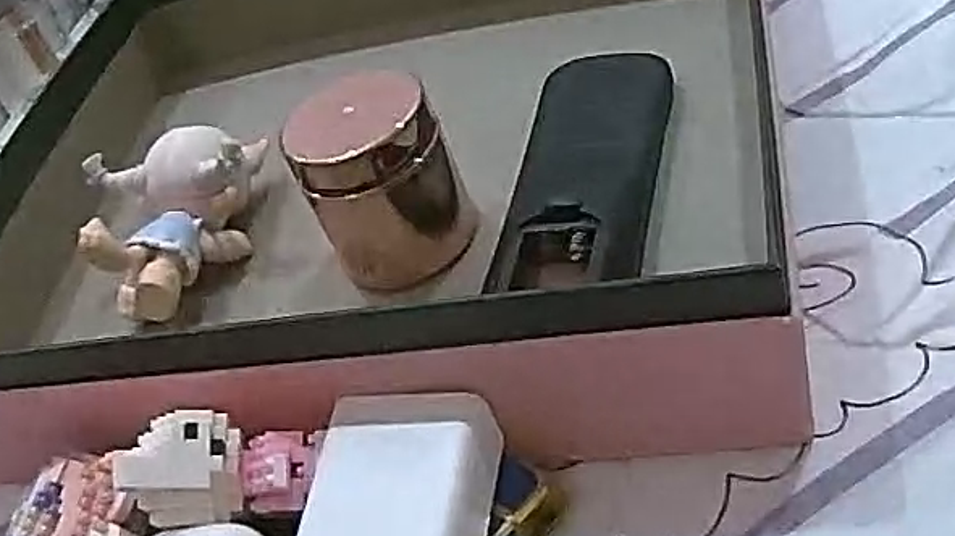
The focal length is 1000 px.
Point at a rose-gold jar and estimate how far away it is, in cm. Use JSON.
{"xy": [378, 181], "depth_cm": 26.0}
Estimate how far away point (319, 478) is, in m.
0.213
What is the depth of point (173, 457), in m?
0.213
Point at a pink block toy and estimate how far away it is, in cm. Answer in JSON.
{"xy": [73, 520], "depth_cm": 22.5}
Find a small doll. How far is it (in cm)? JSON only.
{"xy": [178, 212], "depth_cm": 30.1}
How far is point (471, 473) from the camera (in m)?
0.209
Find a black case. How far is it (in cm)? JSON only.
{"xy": [592, 171], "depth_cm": 28.2}
